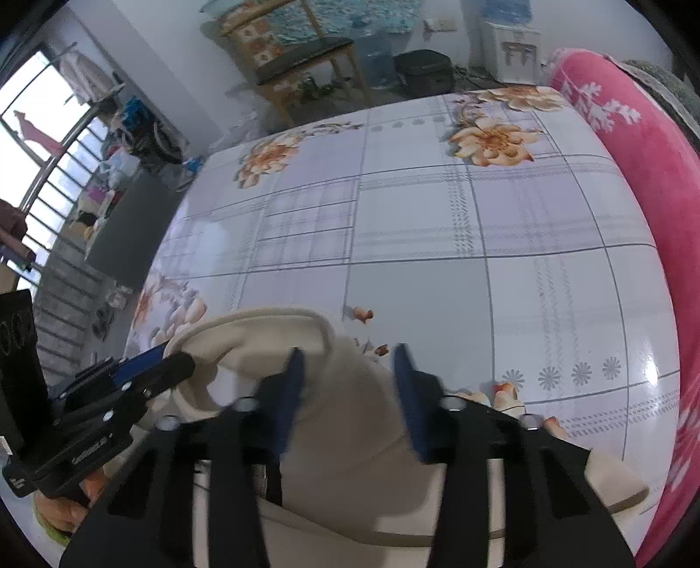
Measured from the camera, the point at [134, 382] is 10.9 cm away.
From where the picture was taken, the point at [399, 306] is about 17.4 cm away.
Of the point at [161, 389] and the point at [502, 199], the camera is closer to the point at [161, 389].
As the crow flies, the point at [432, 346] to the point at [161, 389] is 16.6 cm.
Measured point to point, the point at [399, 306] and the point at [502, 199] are 11.9 cm apart.
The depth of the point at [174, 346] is 14.8 cm.
